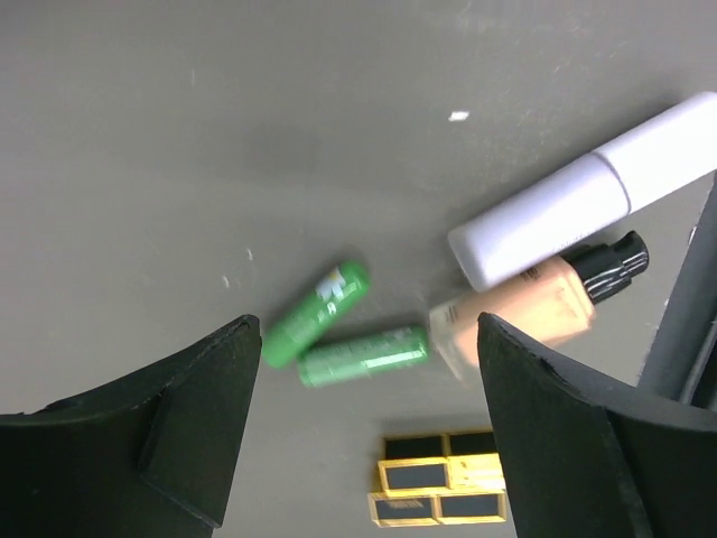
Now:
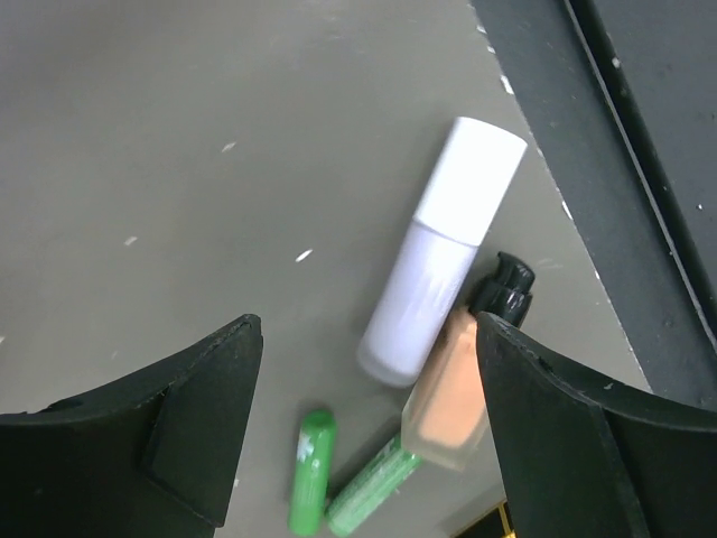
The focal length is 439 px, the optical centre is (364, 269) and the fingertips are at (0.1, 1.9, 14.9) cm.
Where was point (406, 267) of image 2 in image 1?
[556, 187]
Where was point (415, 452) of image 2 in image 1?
[438, 349]
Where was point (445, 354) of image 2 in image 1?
[530, 286]
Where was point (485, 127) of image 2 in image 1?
out of view
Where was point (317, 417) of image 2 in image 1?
[359, 269]
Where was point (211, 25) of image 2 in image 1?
out of view
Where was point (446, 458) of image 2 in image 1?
[461, 370]
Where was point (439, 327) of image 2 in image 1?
[538, 261]
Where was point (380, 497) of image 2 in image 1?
[367, 369]
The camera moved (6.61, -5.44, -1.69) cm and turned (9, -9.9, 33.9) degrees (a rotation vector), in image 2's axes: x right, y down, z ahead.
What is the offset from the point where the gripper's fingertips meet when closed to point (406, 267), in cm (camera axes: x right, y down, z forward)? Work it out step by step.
In image 1: (556, 187)
Lens distortion: small
Without the rotation = (556, 187) rotated by (-9, 9.9, -33.9) degrees = (576, 130)
Shift in x = 576 - 406 = 170 px
Pixels from centre = 576 - 364 = 212 px
Depth = (focal length × move right - pixels from centre × move ahead) / shift = (439 × 6.61 - 212 × (-1.69)) / 170 = (2901.79 - (-358.28)) / 170 = 3260.07 / 170 = 19.2 cm
Right of the camera = (x - centre x) × depth / focal length = (406 - 364) × 19.2 / 439 = 1.8 cm
Down from the camera = (y - centre y) × depth / focal length = (267 - 269) × 19.2 / 439 = -0.1 cm
From the fingertips = (right, down, depth) - fingertips = (1.8, -0.1, 19.2) - (0.1, 1.9, 14.9) = (1.7, -2.0, 4.3) cm
If I closed now, would that point be between the fingertips? no
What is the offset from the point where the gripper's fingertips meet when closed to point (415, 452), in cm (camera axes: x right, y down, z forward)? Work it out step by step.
In image 1: (438, 349)
Lens distortion: small
Without the rotation = (438, 349) rotated by (-9, 9.9, -33.9) degrees = (575, 341)
Shift in x = 575 - 415 = 160 px
Pixels from centre = 575 - 364 = 211 px
Depth = (focal length × move right - pixels from centre × move ahead) / shift = (439 × 6.61 - 211 × (-1.69)) / 160 = (2901.79 - (-356.59)) / 160 = 3258.38 / 160 = 20.4 cm
Right of the camera = (x - centre x) × depth / focal length = (415 - 364) × 20.4 / 439 = 2.4 cm
Down from the camera = (y - centre y) × depth / focal length = (452 - 269) × 20.4 / 439 = 8.5 cm
From the fingertips = (right, down, depth) - fingertips = (2.4, 8.5, 20.4) - (0.1, 1.9, 14.9) = (2.3, 6.6, 5.5) cm
If I closed now, would that point be between the fingertips? no
